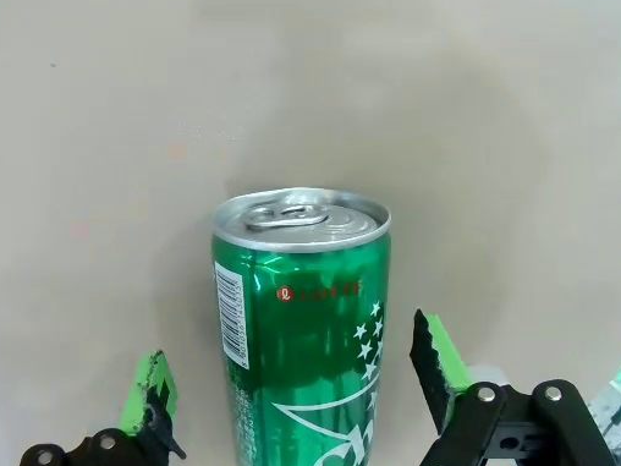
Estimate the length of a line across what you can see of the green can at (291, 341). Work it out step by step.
Actual size ≈ 4.4 cm
Endpoints: (223, 341), (382, 341)
Apparent size = 382 − 223 = 159 px
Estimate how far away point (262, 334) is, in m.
0.112
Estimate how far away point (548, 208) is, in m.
0.153
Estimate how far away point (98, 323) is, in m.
0.162
